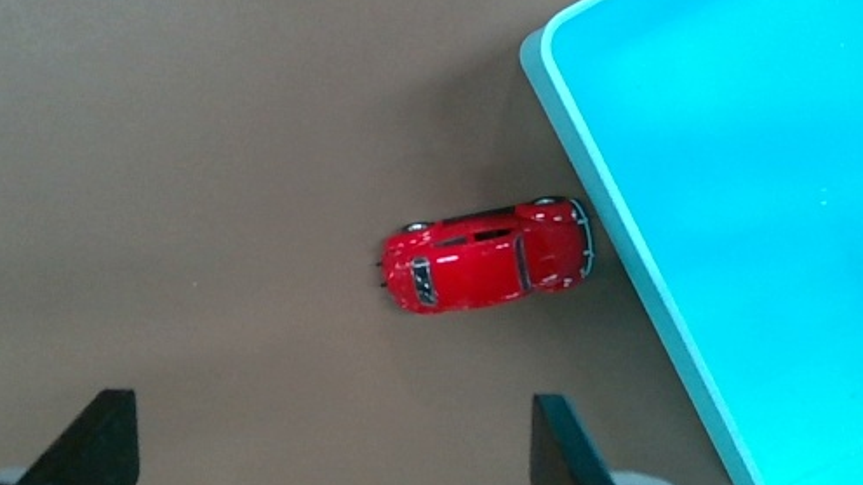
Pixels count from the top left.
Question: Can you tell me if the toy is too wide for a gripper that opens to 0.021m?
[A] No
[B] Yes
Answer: [B] Yes

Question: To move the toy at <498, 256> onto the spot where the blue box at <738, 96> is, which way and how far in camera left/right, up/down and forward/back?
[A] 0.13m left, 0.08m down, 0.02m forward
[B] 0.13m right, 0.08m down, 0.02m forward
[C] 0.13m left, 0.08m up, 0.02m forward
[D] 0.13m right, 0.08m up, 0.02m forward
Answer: [D] 0.13m right, 0.08m up, 0.02m forward

